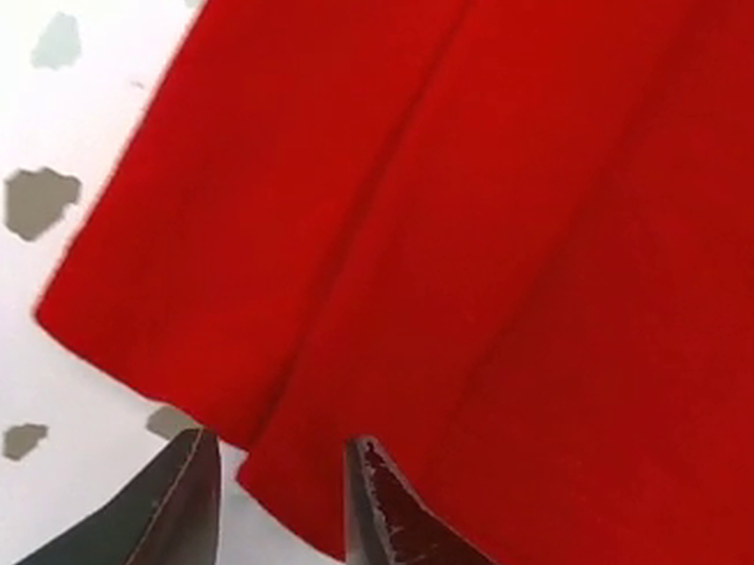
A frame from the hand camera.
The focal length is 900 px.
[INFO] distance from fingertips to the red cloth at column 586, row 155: 8.5 centimetres
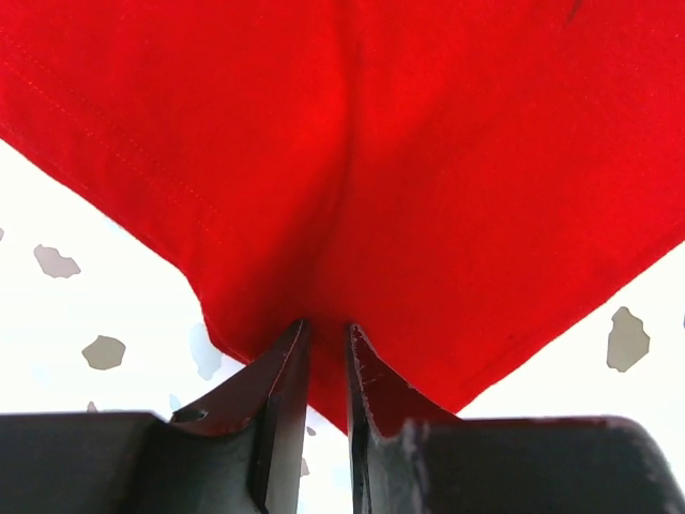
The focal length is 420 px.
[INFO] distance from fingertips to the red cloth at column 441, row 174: 6.6 centimetres
